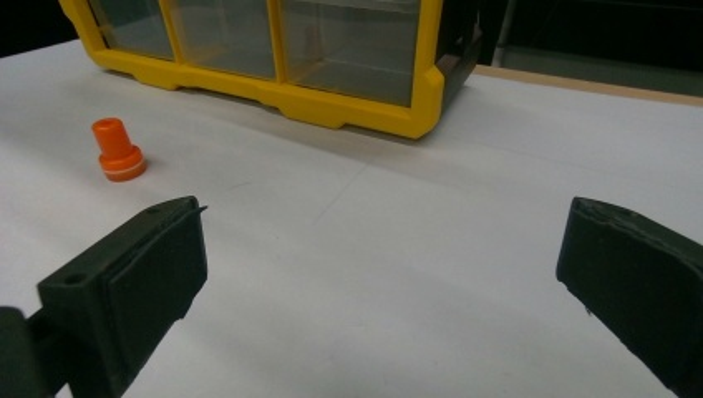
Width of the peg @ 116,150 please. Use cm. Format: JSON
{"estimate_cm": 2.5}

